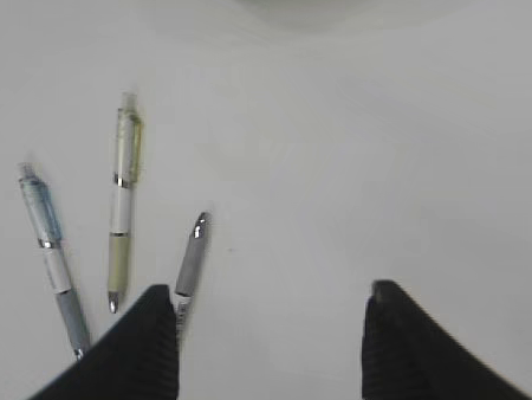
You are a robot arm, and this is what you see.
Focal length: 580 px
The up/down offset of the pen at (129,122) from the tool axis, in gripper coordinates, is 5.3 centimetres down.
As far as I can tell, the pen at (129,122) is 38.6 centimetres from the camera.
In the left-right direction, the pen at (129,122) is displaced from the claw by 8.6 centimetres to the left.
